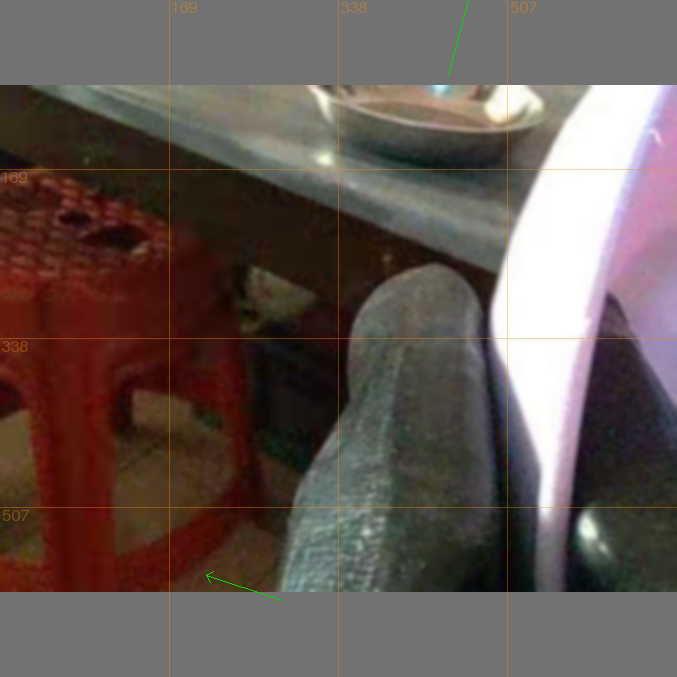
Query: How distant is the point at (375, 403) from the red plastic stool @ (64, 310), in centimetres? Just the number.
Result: 67.5
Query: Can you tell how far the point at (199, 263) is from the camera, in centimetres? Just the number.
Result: 78.3
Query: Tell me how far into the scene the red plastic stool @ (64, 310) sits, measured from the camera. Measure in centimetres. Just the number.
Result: 69.9
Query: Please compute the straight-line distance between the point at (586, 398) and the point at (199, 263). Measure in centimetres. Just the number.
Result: 73.9
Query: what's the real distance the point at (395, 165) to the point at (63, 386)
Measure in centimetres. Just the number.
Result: 43.6
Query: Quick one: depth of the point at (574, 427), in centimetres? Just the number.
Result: 5.9
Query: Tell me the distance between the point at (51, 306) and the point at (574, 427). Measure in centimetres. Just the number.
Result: 68.9
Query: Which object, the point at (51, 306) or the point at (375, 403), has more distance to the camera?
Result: point at (51, 306)
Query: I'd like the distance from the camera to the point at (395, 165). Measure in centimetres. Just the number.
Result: 38.9
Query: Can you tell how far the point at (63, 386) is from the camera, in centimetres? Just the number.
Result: 71.6
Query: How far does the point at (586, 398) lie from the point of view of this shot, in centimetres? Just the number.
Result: 6.4
